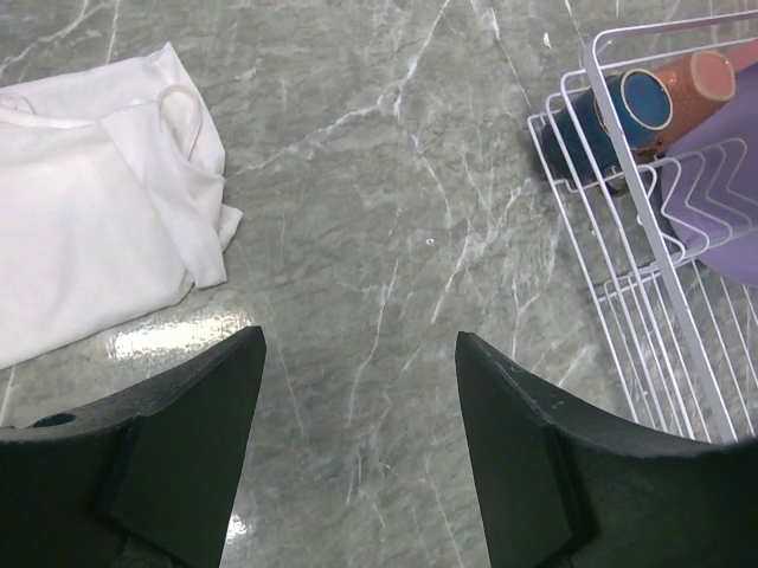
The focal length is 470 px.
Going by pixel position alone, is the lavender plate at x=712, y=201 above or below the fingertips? above
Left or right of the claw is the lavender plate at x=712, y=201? right
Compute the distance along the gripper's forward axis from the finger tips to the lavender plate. 23.7 centimeters
